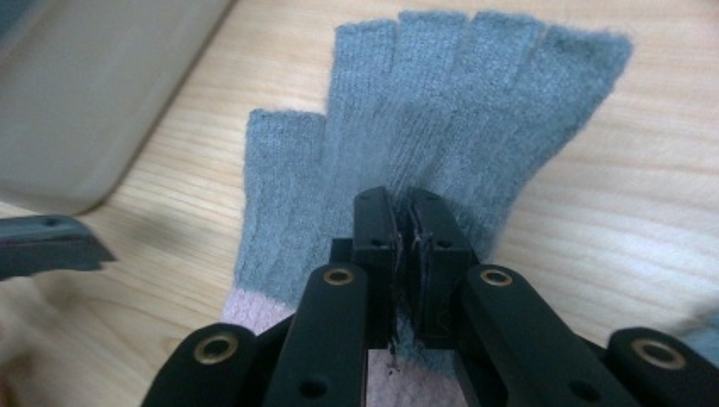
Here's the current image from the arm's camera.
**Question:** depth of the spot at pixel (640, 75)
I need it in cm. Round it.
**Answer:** approximately 15 centimetres

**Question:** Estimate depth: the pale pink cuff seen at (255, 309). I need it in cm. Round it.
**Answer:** approximately 11 centimetres

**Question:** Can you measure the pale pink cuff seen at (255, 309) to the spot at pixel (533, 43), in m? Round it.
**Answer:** approximately 0.11 metres

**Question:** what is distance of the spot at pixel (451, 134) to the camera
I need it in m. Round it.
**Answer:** approximately 0.10 metres

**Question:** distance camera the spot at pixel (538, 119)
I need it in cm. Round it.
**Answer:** approximately 10 centimetres

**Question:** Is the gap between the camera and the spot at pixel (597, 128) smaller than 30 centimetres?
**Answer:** yes

